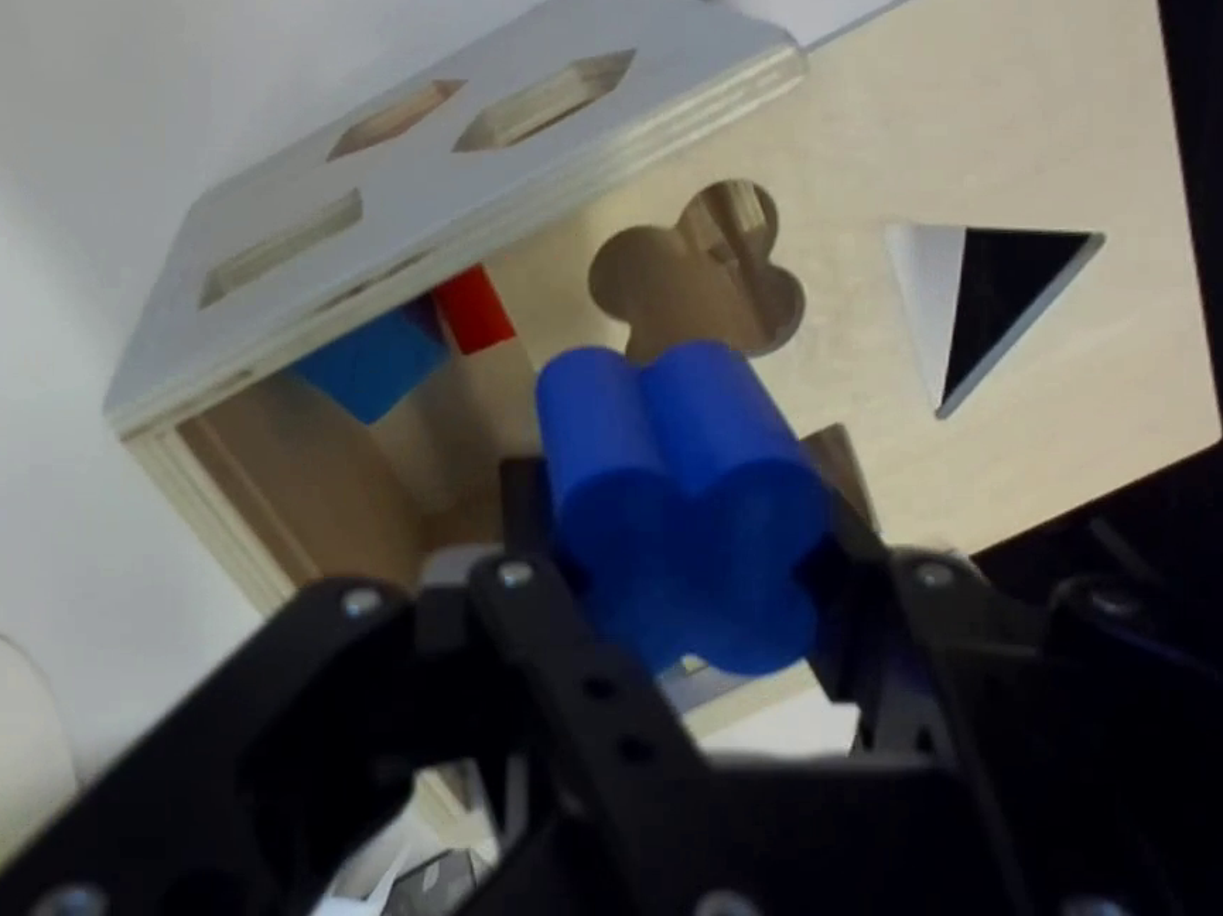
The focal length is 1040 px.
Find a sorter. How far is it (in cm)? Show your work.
Position in the image: (417, 187)
Opposite edges: (120, 366), (1184, 203)
Span in pixels = √((1184 - 120)² + (366 - 203)²) = 1076 px
Physical span ≈ 21.2 cm
Depth = focal length × physical span / span in pixels = 1040 × 21.2 / 1076 = 20.5 cm
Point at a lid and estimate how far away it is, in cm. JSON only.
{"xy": [898, 160], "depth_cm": 19.8}
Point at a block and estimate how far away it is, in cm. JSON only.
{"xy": [686, 522], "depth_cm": 14.0}
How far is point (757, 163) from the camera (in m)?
0.196
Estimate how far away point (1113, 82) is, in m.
0.194
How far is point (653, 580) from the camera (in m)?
0.142
